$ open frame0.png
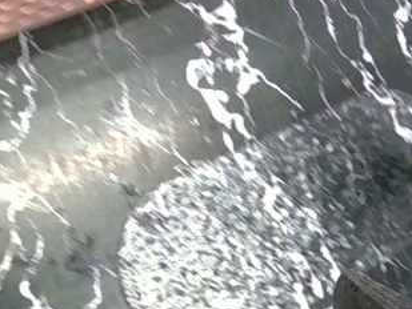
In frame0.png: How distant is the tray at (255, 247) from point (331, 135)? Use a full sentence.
Measured in 3D, the distance from point (331, 135) to the tray at (255, 247) is 11 centimeters.
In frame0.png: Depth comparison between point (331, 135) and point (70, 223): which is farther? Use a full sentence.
Between point (331, 135) and point (70, 223), the more distant from the lens is point (331, 135).
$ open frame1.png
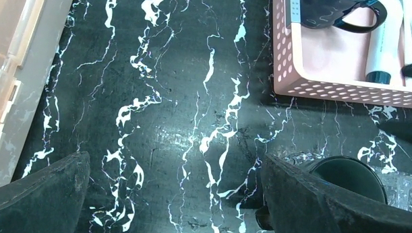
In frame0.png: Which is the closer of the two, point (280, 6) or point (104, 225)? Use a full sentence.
Between point (280, 6) and point (104, 225), the one that comes first in depth is point (104, 225).
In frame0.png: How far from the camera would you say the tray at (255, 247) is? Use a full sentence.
The distance from the camera to the tray at (255, 247) comes out to 40 centimeters.
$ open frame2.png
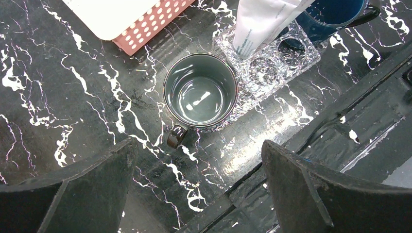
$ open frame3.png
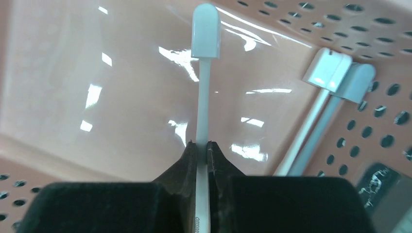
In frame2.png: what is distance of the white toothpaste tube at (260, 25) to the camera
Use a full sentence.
The white toothpaste tube at (260, 25) lies at roughly 21 centimeters from the camera.
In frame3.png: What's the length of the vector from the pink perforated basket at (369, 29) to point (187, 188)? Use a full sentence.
The direct distance between the pink perforated basket at (369, 29) and point (187, 188) works out to 11 centimeters.
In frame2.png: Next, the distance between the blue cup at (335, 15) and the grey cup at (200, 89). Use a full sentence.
distance from the blue cup at (335, 15) to the grey cup at (200, 89) is roughly 24 centimeters
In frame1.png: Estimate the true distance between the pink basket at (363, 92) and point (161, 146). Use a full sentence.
A straight line from the pink basket at (363, 92) to point (161, 146) would be 25 centimeters long.
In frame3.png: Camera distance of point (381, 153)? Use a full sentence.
Point (381, 153) has a depth from the camera of 12 centimeters.
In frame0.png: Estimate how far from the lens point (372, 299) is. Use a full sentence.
Point (372, 299) is at a depth of 12 centimeters.
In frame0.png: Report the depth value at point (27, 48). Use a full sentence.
In camera coordinates, point (27, 48) has a depth of 37 centimeters.
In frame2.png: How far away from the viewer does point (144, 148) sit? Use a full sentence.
From where the picture was taken, point (144, 148) is about 33 centimeters away.
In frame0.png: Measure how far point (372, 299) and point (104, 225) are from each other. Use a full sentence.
Measured in 3D, the distance from point (372, 299) to point (104, 225) is 26 centimeters.
